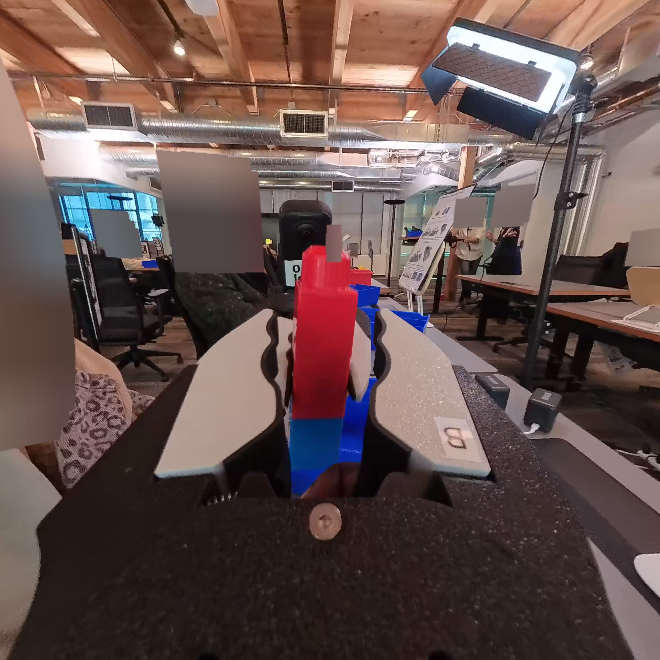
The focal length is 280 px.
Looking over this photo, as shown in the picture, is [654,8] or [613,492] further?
[654,8]

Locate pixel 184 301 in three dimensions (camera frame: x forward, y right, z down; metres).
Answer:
(1.029, -0.542, -0.105)

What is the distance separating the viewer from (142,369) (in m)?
2.415

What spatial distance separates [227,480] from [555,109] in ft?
3.156

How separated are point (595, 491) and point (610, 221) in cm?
585.9

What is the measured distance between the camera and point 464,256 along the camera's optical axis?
447.6cm

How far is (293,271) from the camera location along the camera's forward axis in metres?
0.262

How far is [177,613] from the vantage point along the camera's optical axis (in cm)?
4.0

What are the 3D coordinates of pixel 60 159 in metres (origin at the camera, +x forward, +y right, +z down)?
(4.775, -4.644, -2.937)

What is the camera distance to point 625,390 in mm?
2111

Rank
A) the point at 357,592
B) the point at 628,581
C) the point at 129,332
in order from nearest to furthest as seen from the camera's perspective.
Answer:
the point at 357,592 < the point at 628,581 < the point at 129,332

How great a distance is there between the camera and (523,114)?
0.723 m

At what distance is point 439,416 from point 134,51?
5266 millimetres

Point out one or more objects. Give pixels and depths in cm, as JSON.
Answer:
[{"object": "tower", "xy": [321, 357], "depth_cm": 14.7}]

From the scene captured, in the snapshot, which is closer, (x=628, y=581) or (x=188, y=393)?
(x=188, y=393)

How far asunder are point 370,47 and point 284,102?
154.5 centimetres

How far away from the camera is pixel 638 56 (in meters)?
2.526

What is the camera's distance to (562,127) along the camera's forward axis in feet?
12.737
